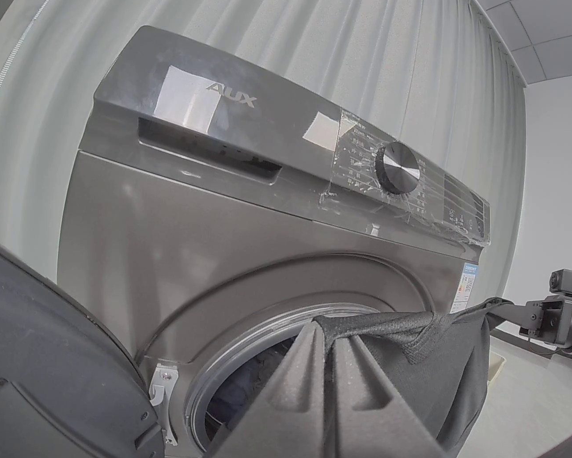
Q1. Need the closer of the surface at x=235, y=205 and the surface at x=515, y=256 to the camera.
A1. surface at x=235, y=205

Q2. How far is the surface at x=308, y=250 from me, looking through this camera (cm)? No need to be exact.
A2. 22

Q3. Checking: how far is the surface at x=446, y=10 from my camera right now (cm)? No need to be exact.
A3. 90

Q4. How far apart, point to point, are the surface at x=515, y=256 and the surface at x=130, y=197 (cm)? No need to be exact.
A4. 281

